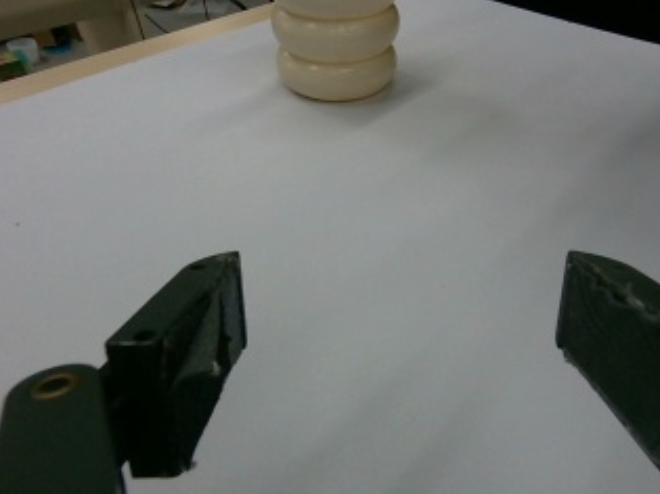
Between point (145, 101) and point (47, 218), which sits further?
point (145, 101)

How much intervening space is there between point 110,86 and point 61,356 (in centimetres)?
27.7

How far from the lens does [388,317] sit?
8.98 inches

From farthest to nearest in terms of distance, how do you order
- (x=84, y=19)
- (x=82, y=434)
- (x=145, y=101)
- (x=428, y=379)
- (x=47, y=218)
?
(x=84, y=19) → (x=145, y=101) → (x=47, y=218) → (x=428, y=379) → (x=82, y=434)

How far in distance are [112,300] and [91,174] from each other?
0.119m

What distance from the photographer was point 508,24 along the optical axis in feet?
1.618

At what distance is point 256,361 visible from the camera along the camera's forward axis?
21.4 centimetres

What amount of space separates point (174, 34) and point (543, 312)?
51.3cm

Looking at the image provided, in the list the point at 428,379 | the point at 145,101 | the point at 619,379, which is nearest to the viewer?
the point at 619,379

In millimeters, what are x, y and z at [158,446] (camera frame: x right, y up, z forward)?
(-27, -31, 73)

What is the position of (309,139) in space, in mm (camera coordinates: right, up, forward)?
(-15, 81, 343)

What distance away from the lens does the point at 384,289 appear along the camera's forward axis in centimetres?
24.0

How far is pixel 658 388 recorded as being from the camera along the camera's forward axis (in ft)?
0.226

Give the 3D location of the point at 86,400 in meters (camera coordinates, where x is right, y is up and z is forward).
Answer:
(-0.032, -0.021, 0.063)

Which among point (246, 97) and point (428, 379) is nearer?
point (428, 379)

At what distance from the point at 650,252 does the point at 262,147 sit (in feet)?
0.862

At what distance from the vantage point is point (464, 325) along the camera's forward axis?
0.729 ft

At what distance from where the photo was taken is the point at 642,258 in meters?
0.247

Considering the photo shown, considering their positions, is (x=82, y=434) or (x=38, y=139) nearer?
(x=82, y=434)

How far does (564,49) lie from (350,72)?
246 mm

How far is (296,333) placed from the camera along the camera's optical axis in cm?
22.3

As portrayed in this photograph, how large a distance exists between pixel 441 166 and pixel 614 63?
253 millimetres

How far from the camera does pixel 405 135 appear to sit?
13.56 inches
